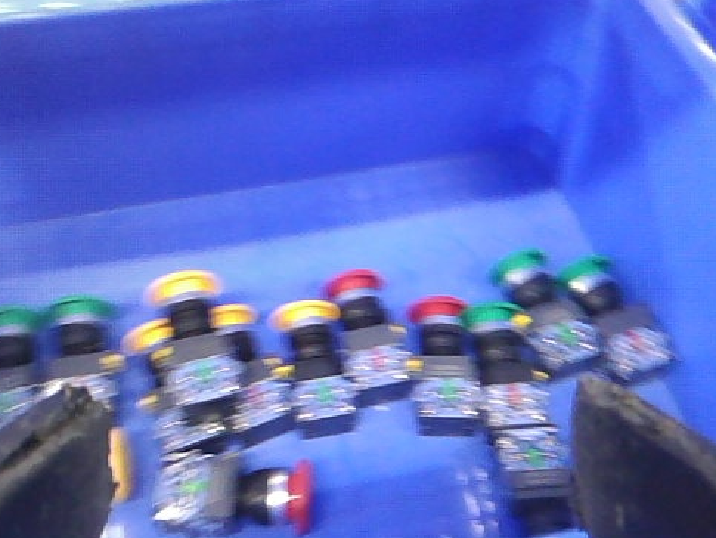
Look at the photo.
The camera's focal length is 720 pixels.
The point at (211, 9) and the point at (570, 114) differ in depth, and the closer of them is the point at (211, 9).
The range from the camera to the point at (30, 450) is 8 cm.
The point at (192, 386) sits 37 cm from the camera.
